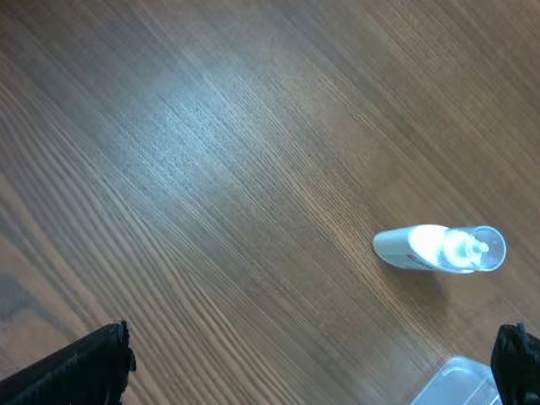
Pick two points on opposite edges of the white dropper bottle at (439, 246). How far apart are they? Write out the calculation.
Physical size ≈ 3.3 cm
Edges: (439, 270), (440, 225)
Size in pixels = √((440 - 439)² + (270 - 225)²) = 45 px
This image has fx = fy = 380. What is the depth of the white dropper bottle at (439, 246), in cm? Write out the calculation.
Depth = focal length × physical size / size in pixels = 380 × 3.3 / 45 = 27.9 cm
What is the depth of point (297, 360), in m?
0.348
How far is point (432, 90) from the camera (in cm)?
40.8
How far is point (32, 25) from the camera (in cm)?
34.0
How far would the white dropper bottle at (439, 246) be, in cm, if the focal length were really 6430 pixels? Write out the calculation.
Depth = focal length × physical size / size in pixels = 6430 × 3.3 / 45 = 471.5 cm
